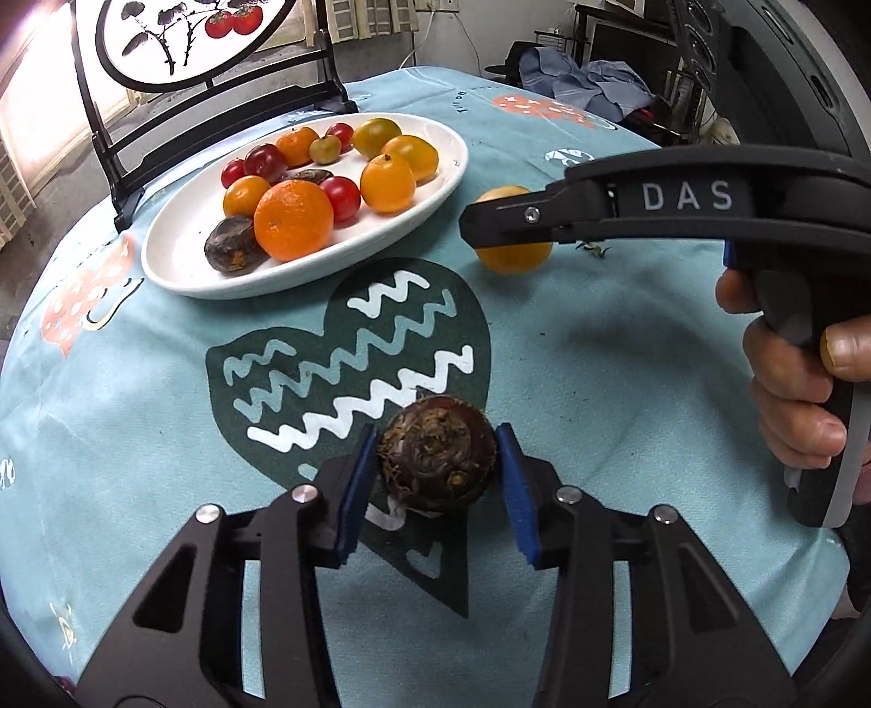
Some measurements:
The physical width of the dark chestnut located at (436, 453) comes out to 4 centimeters.
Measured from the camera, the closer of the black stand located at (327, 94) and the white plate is the white plate.
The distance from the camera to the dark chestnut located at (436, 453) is 11 centimeters.
